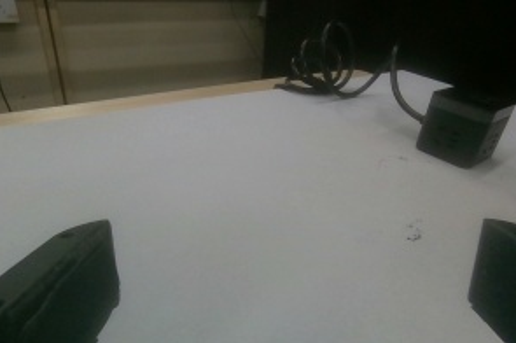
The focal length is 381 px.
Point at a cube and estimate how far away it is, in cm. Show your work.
Position in the image: (464, 129)
Edges: (426, 114), (499, 139)
Size in the image = √((499 − 426)² + (139 − 114)²) = 77 px
Real size ≈ 7.2 cm
Distance from the camera = focal length × real size ÷ size in the image = 381 × 7.2 ÷ 77 = 35.6 cm
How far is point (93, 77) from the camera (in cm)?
135.8
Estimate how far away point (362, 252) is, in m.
0.240
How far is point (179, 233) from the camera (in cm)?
23.9
